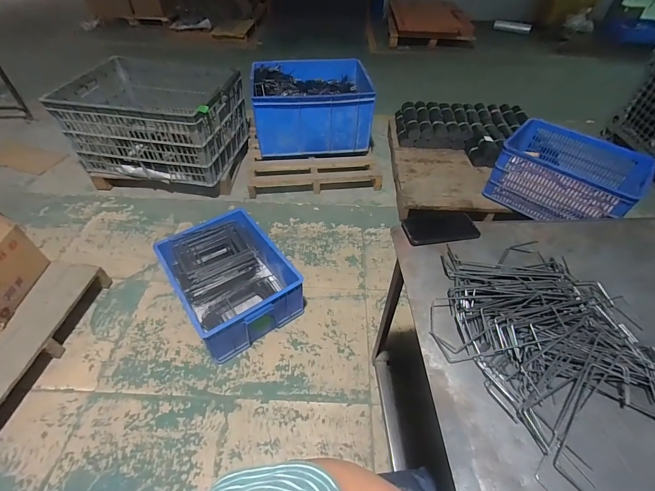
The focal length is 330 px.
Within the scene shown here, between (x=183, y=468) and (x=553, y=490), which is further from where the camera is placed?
(x=183, y=468)

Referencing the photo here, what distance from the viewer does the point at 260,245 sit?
4.908 feet

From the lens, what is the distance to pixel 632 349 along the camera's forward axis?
534 mm

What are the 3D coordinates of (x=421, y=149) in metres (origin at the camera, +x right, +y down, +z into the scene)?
(0.592, -0.609, 2.064)

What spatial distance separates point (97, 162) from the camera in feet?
6.033

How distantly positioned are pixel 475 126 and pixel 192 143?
5.417ft

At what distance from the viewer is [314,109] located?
1.783m

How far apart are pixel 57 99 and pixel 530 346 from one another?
2147 mm

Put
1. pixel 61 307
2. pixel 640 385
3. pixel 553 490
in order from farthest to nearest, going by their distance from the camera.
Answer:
1. pixel 61 307
2. pixel 640 385
3. pixel 553 490

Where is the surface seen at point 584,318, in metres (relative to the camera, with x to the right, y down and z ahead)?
(0.441, 0.125, 0.561)

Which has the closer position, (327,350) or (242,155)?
(327,350)

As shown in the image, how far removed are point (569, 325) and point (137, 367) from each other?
1360mm

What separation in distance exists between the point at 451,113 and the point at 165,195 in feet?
6.018

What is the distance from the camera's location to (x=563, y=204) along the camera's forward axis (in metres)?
1.524

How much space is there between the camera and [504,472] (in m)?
0.436

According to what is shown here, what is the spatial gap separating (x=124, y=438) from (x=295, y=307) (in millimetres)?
714

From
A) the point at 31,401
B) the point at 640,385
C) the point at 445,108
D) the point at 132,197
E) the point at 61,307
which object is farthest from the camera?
the point at 445,108

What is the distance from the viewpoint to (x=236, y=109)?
191.6cm

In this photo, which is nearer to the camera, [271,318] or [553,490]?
[553,490]

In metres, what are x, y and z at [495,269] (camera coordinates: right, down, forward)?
(0.336, 0.048, 0.653)

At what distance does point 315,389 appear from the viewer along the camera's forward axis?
118.3 cm

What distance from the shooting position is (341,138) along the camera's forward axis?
6.333ft

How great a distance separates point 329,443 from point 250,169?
59.31 inches
